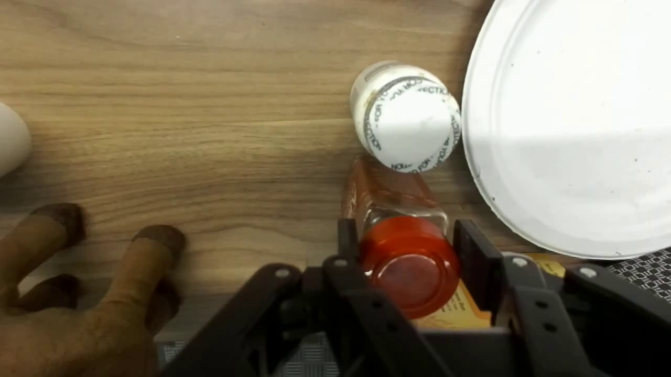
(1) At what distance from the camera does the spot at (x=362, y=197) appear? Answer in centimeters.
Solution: ~18.8 cm
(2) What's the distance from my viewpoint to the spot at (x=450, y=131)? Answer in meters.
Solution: ~0.160 m
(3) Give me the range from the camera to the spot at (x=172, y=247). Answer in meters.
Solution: ~0.257 m
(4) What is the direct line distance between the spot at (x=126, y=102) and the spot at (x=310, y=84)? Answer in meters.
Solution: ~0.113 m
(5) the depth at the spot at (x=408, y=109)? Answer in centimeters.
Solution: ~15.5 cm
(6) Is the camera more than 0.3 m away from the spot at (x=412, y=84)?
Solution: no
